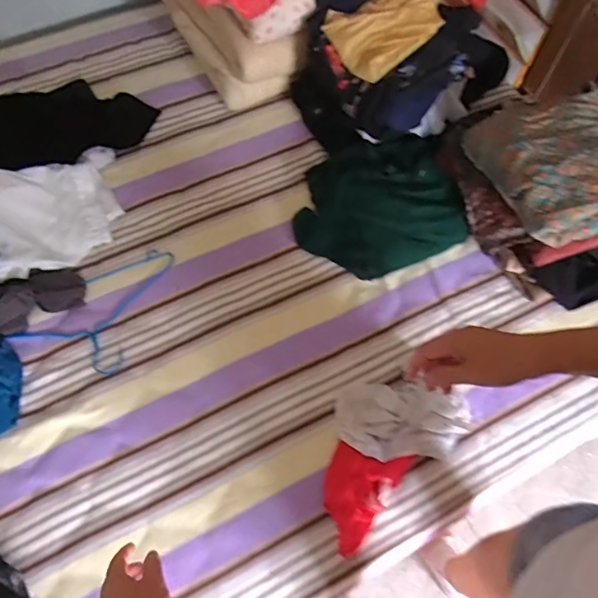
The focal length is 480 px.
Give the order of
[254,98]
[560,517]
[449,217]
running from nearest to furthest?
[560,517], [449,217], [254,98]

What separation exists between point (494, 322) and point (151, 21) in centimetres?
121.6

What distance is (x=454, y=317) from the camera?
98.5 cm

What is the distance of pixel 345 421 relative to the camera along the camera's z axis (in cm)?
87.4

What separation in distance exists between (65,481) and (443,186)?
0.92 metres

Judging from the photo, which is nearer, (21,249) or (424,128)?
(21,249)

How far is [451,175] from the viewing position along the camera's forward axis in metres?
1.00

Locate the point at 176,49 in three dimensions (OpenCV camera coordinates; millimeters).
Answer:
(-311, -634, 1217)

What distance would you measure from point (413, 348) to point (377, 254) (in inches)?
8.13

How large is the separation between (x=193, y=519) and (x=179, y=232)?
0.58 meters

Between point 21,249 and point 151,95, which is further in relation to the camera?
point 151,95

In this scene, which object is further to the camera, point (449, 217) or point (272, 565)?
point (449, 217)

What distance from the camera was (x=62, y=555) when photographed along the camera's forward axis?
0.79 meters

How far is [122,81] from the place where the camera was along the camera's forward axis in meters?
1.25

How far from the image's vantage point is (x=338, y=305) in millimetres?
1017

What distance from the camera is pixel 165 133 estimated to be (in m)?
1.17

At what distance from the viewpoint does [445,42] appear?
0.99 meters

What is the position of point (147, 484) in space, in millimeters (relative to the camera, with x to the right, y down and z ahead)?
(-263, 323, 831)

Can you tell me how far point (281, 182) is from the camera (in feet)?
3.59

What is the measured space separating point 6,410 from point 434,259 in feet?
2.89

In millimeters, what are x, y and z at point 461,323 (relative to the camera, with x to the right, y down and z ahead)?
(334, 50, 982)

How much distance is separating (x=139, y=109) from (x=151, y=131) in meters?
0.05

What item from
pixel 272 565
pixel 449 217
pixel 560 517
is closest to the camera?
pixel 560 517
